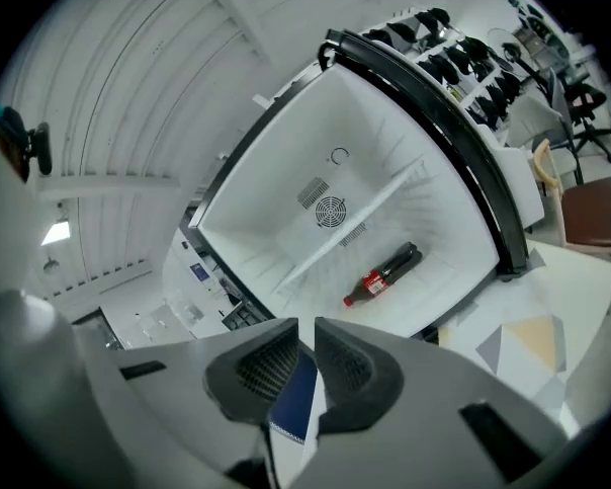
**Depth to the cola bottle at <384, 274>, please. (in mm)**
351 mm.

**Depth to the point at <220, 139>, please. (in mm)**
1469 mm.

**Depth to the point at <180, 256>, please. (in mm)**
2703 mm.

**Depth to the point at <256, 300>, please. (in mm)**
263 mm.

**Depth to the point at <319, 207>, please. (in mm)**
397 mm.

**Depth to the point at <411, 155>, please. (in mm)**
199 mm.

